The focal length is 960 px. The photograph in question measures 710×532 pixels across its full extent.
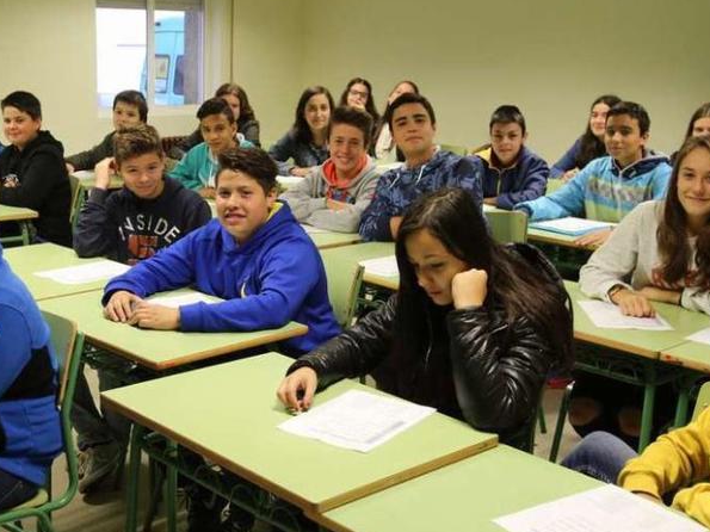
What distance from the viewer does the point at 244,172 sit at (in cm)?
297

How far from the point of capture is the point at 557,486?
1.81 meters

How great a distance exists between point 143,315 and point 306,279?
0.50 meters

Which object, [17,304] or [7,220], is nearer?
[17,304]

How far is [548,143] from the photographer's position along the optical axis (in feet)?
27.9

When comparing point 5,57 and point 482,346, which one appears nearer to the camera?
point 482,346

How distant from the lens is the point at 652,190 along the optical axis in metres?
4.72

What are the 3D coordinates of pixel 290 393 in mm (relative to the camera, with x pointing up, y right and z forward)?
(-284, -144, 2141)

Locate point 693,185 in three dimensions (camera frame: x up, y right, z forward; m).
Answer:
(0.26, 1.08, 3.14)

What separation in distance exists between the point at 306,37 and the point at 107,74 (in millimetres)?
2412

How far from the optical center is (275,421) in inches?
81.4

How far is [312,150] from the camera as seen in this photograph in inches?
268

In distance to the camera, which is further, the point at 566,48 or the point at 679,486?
the point at 566,48

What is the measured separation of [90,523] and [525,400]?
163 cm

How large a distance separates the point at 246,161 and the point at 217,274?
421 mm

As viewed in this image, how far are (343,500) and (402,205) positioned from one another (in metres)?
2.61

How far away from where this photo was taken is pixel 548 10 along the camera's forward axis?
8332 millimetres

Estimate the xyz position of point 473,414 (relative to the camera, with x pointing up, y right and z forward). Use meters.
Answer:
(-0.32, 0.25, 2.06)

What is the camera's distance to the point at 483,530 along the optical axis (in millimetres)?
1626

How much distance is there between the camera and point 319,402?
2189mm

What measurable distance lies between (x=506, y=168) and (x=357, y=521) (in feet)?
13.8

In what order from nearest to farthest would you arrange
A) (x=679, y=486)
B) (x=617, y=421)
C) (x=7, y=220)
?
(x=679, y=486)
(x=617, y=421)
(x=7, y=220)

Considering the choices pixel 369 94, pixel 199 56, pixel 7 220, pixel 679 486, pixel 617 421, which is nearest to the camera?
pixel 679 486
